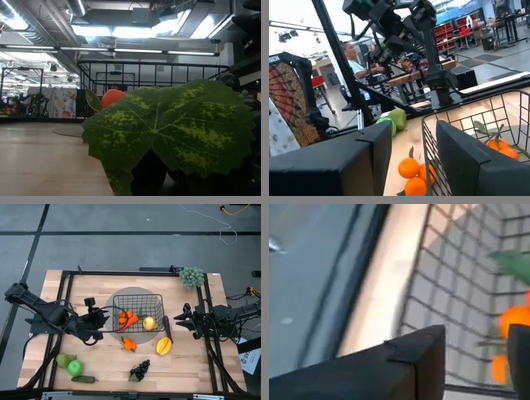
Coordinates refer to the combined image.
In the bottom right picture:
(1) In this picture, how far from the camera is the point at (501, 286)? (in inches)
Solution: about 17.5 inches
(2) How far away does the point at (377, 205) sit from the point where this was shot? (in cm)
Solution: about 66.7 centimeters
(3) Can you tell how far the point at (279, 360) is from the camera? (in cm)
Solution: about 191.1 centimeters
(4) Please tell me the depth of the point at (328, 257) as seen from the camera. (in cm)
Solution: about 209.4 centimeters
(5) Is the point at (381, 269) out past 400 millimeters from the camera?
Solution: yes
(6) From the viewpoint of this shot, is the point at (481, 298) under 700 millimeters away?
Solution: yes
